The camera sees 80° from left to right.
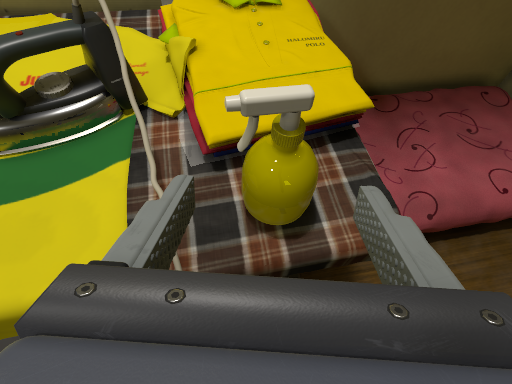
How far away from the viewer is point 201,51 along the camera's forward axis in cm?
46.7

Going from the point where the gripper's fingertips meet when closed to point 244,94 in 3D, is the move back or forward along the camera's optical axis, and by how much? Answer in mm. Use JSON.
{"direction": "forward", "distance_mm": 76}

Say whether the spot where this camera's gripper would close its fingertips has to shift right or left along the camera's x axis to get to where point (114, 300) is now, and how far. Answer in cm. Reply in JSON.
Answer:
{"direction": "left", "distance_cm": 4.2}

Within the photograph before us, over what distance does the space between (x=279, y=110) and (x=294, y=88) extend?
0.021 m

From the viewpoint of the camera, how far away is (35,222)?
0.356m

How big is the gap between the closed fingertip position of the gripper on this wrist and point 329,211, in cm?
24.2

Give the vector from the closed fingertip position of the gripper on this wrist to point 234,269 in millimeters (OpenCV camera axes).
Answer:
(-34, 85, 181)

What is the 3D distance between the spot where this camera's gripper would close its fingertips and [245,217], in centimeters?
21.8

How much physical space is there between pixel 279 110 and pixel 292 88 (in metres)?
0.020

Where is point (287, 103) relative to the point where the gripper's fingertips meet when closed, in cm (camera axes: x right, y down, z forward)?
(1.5, -7.4, 8.3)

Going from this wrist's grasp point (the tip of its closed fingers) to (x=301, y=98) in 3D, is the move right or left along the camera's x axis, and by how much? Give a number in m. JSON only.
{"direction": "right", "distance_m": 0.026}

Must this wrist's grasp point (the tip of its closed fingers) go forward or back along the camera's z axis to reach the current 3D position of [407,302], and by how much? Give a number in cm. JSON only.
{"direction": "back", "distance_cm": 9.3}

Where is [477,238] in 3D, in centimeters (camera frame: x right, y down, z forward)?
(58.8, 12.3, 81.0)

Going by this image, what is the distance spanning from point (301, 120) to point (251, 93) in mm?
62

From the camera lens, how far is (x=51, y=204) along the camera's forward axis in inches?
14.56

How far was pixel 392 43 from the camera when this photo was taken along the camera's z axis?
84.9 centimetres

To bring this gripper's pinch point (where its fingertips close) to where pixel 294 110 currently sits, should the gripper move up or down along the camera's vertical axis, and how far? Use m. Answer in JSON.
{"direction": "up", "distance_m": 0.071}

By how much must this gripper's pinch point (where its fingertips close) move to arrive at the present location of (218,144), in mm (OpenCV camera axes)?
(-58, -63, 226)

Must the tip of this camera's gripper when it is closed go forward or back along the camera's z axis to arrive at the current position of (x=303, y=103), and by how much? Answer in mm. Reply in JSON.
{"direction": "forward", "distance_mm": 86}

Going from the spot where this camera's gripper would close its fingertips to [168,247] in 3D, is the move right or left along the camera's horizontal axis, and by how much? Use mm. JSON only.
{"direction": "left", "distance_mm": 45}
